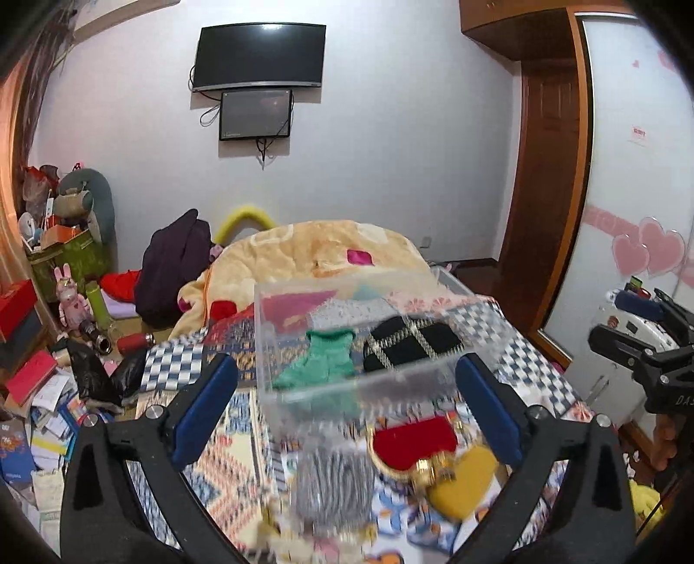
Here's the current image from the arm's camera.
Question: Estimate, in the real 3D scene, the distance from the point at [177, 130] to the point at [185, 360]. Report lengths in metres. Digits only.
Answer: 1.48

Question: please estimate depth for the point at [387, 78]
Report lengths in metres. Digits only.
Answer: 1.33

Question: Depth difference? the point at [448, 134] vs. the point at [177, 130]. Report lengths in metres. Digits only.
Answer: 0.52

Question: I'm wondering how far the point at [285, 459] is from the point at [448, 134]. Report lengths in metres. Digits only.
Answer: 2.04

Question: At what distance from the camera does the point at [285, 459] appear, in metres? Digits only.
Answer: 0.19

Question: Give the 3D distance separating the point at [387, 78] and the point at [479, 269]. Report lengths in metres. Digits only.
Answer: 1.76

Question: What's the depth of the point at [370, 153] in this frame, in metres? Digits only.
Answer: 1.55

Question: Tell me how far into the scene the point at [479, 269] sits, measured from the camera. Report lengths in metres. Digits only.
Answer: 2.22

